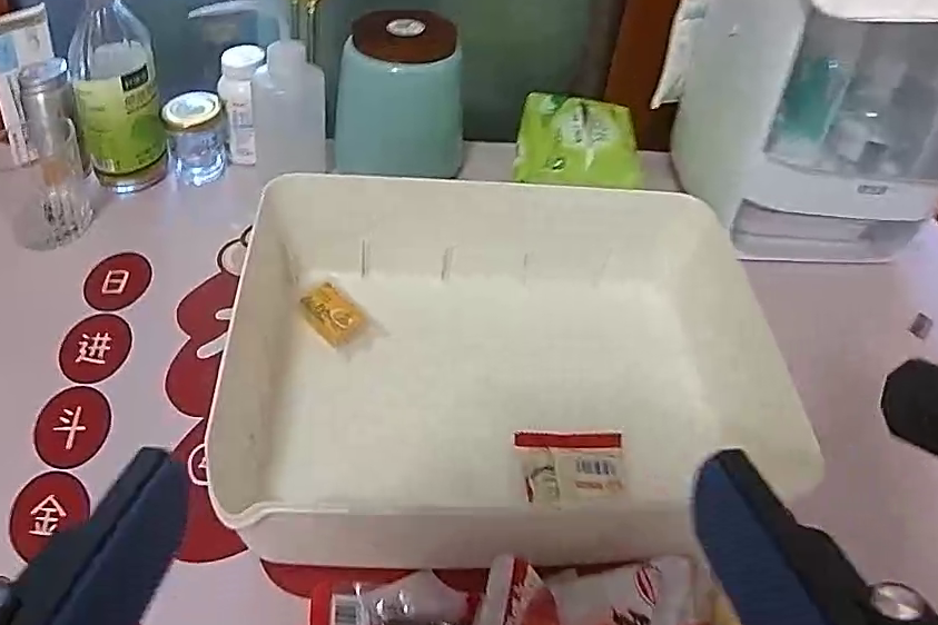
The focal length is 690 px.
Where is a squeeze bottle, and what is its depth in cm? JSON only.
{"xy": [289, 108], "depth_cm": 52.8}
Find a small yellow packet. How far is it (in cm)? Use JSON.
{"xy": [341, 313], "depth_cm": 45.5}
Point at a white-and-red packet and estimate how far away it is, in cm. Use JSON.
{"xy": [573, 466], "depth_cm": 38.7}
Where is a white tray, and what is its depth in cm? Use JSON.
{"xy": [761, 364], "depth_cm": 37.7}
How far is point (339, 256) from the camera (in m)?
0.494
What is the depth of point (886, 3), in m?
0.378
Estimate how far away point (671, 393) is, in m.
0.449
